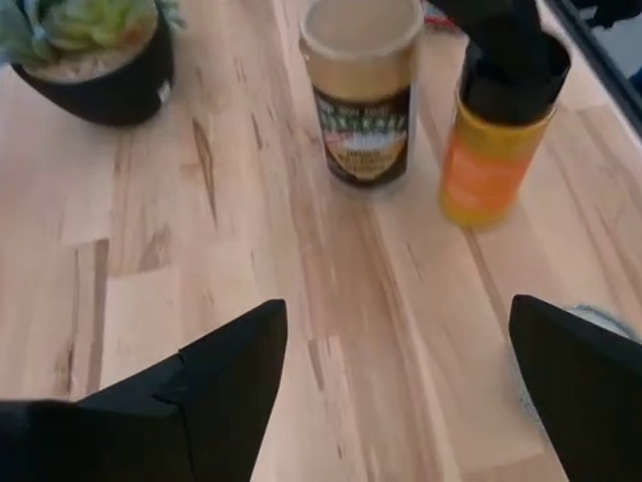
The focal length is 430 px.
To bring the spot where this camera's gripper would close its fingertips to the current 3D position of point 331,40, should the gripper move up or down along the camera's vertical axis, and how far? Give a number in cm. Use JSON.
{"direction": "up", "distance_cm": 11.5}

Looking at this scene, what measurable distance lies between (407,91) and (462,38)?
180 mm

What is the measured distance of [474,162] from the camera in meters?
0.21

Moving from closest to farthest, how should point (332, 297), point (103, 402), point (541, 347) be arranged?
point (103, 402), point (541, 347), point (332, 297)

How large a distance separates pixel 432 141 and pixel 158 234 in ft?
0.64

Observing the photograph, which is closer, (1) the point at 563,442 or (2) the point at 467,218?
(1) the point at 563,442

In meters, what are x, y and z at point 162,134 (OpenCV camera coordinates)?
(-0.117, -0.079, 0.336)

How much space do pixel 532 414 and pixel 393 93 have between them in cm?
17.3

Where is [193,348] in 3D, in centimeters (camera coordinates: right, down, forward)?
(-2.2, 1.9, 7.9)

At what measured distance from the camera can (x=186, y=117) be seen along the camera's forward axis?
0.34 metres

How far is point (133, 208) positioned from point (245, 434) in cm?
25.8

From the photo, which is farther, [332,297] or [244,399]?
[332,297]

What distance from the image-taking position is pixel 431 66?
0.34m

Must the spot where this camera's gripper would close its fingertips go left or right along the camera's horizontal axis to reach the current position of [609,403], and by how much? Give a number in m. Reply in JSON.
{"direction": "right", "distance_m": 0.026}

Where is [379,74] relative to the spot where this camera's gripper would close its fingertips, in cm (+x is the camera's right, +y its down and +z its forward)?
(0.6, -9.6, 8.9)

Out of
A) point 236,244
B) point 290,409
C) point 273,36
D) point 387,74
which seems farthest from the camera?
point 273,36

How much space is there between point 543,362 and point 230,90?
0.32 m

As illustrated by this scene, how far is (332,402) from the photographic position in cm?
22.7

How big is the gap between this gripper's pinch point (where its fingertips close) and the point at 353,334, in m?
0.14

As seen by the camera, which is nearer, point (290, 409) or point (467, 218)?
point (290, 409)

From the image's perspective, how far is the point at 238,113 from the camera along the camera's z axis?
338 mm

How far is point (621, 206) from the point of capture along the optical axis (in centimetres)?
25.7

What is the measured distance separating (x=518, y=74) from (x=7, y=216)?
333mm

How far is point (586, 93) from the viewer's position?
1.000 feet

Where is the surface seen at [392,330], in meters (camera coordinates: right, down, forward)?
(0.040, 0.050, 0.240)

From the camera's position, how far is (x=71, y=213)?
31.0cm

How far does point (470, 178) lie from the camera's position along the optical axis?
22.6cm
